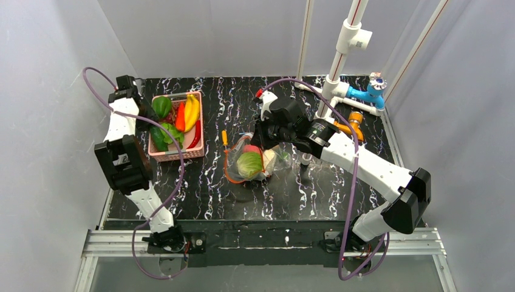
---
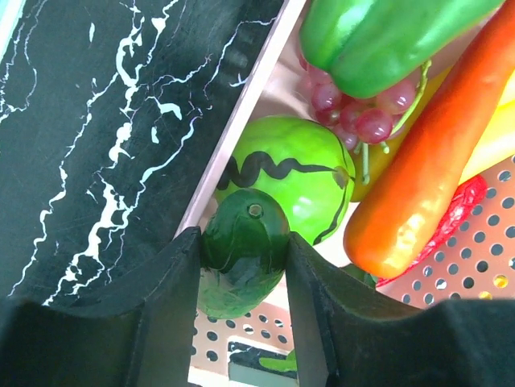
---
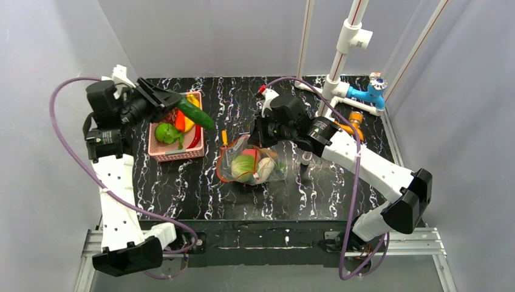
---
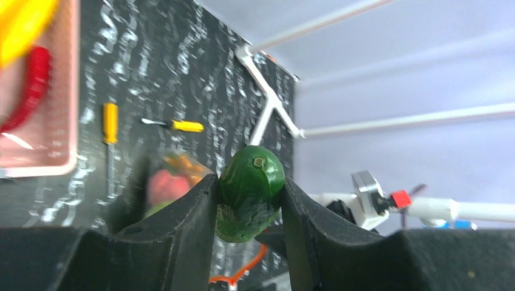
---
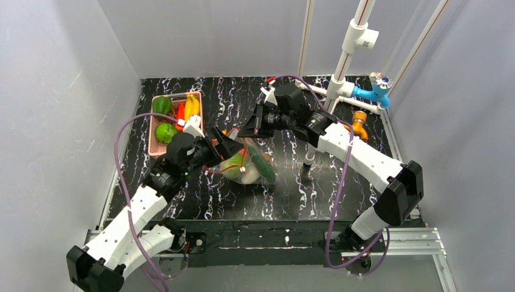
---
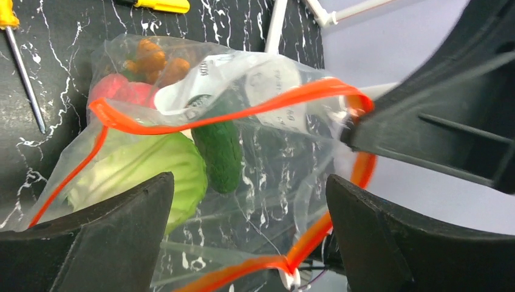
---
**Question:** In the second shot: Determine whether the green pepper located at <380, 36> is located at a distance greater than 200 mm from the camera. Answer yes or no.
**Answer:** No

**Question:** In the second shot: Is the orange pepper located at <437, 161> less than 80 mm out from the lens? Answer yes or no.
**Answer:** No

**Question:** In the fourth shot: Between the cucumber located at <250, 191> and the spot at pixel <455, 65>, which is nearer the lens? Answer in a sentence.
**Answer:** Between the spot at pixel <455, 65> and the cucumber located at <250, 191>, the one that comes first in depth is the cucumber located at <250, 191>.

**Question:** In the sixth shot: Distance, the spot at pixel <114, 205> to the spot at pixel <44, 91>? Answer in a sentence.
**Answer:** The distance from the spot at pixel <114, 205> to the spot at pixel <44, 91> is 231 mm.

